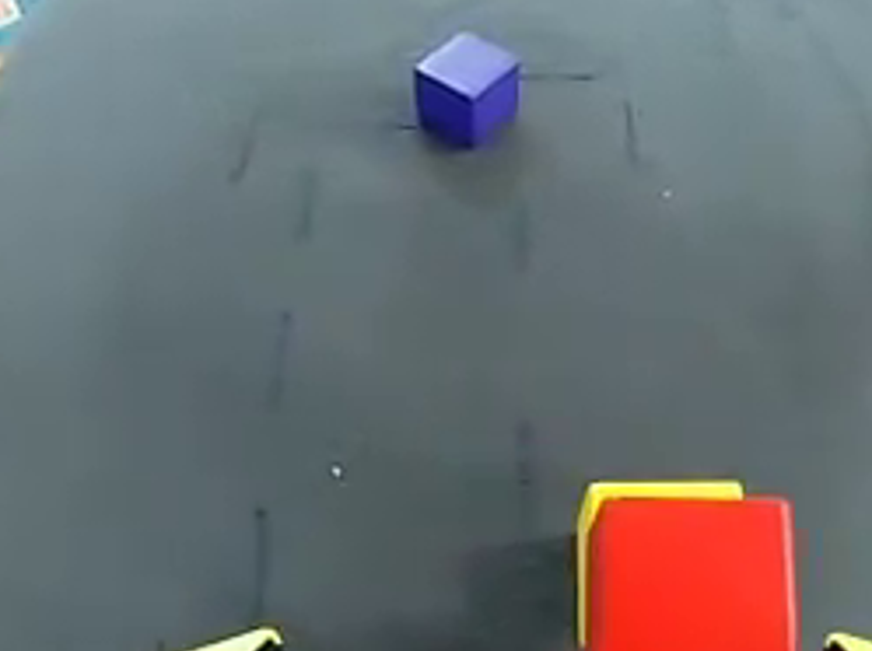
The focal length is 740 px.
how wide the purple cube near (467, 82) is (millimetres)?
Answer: Roughly 42 mm.
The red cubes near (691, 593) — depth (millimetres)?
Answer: It's about 105 mm away.
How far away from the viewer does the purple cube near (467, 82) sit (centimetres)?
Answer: Looks like 26.5 cm.
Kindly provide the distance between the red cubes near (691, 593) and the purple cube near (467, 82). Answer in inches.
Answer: I get 8.8 in.
